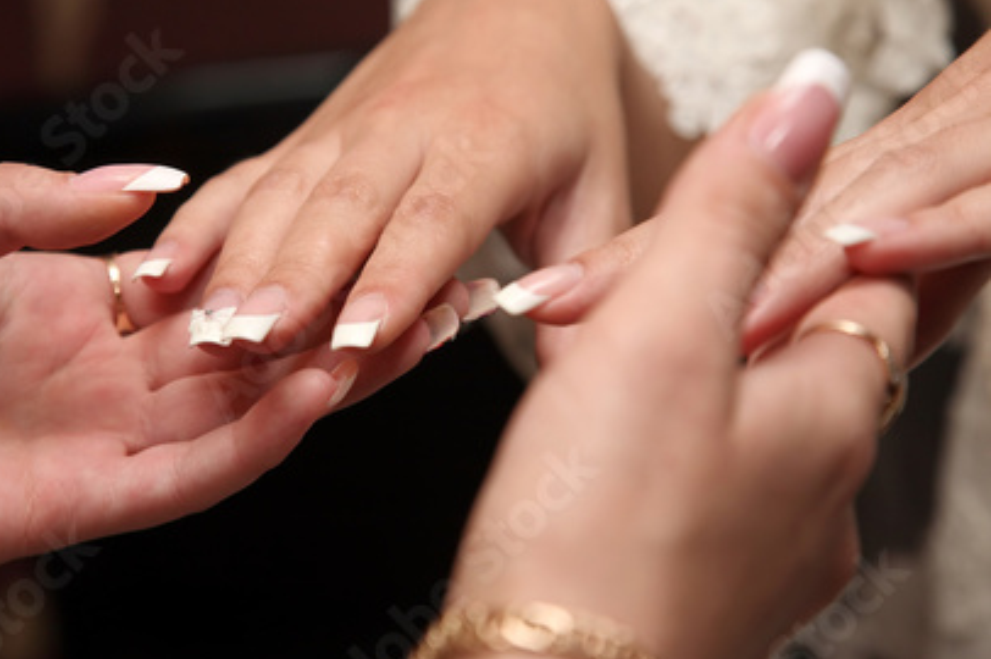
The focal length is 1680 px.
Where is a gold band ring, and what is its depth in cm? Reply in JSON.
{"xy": [884, 360], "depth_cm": 25.8}
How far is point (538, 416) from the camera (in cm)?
23.6
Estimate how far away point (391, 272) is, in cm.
29.9
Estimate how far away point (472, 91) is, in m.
0.343
